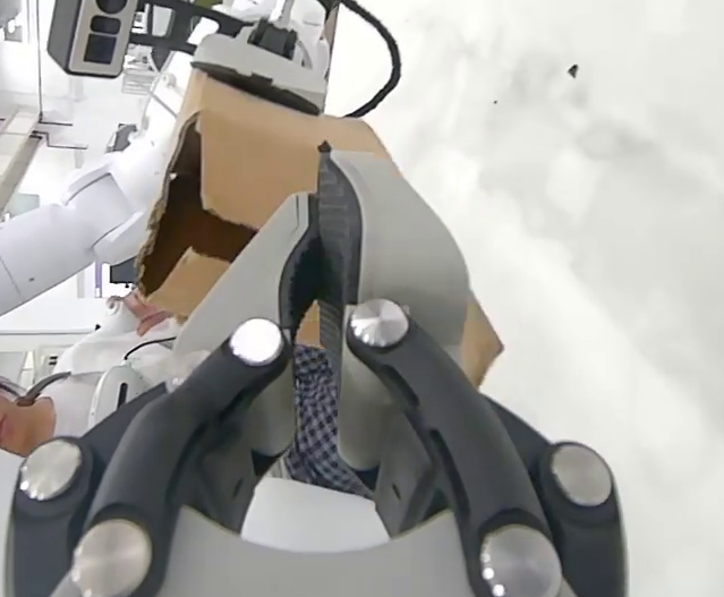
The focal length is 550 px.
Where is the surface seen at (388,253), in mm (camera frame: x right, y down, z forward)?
(4, -9, 100)

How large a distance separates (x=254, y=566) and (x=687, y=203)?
263mm

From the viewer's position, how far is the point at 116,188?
1.796 feet

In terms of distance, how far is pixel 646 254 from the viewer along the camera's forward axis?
0.932 feet

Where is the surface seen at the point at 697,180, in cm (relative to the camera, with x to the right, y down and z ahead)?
(15.6, -5.4, 24.5)

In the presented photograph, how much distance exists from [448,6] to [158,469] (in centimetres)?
46.7

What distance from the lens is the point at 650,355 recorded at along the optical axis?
289 millimetres

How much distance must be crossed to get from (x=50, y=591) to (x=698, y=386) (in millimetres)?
274

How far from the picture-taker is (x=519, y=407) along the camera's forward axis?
40.3 centimetres

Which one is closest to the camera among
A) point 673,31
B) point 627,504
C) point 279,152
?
point 279,152

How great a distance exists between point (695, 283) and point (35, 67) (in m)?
7.034

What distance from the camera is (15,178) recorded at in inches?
214.75

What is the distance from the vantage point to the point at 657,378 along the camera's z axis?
28.6 cm

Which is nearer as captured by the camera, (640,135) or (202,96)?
(202,96)

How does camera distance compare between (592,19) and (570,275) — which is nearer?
(592,19)

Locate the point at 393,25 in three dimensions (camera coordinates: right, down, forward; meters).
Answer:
(0.033, -0.290, 0.531)

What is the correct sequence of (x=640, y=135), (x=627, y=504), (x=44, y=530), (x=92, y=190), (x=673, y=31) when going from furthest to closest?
(x=92, y=190) → (x=627, y=504) → (x=640, y=135) → (x=673, y=31) → (x=44, y=530)

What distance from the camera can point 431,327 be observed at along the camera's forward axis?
4.02 inches

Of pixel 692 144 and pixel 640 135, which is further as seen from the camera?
pixel 640 135

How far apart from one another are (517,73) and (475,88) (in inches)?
2.06

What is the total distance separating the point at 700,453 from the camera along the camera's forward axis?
26.4 cm

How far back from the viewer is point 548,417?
14.74 inches

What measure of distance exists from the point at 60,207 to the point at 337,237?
545 mm
